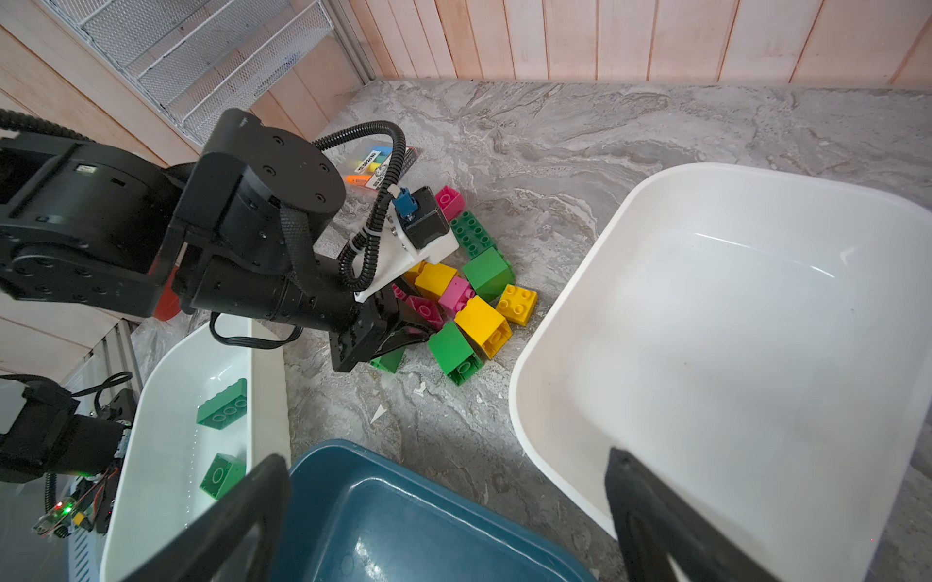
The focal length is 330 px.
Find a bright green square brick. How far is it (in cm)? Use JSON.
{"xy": [454, 354], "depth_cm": 28.8}
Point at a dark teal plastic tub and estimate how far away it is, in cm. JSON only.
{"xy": [376, 524], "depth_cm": 27.0}
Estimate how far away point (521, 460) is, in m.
0.255
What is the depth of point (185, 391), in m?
0.418
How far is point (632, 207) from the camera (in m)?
0.258
